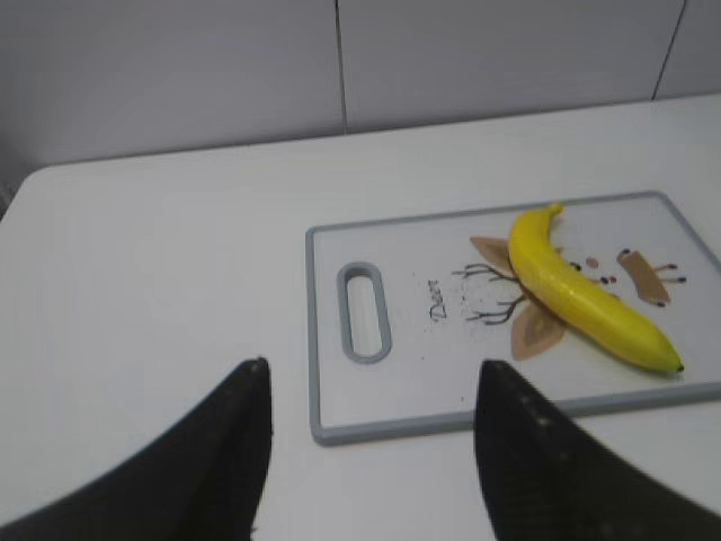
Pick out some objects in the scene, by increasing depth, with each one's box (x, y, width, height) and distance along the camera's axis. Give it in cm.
- yellow banana: [508, 203, 175, 169], 41.1 cm
- gray cutting board: [306, 193, 415, 251], 44.7 cm

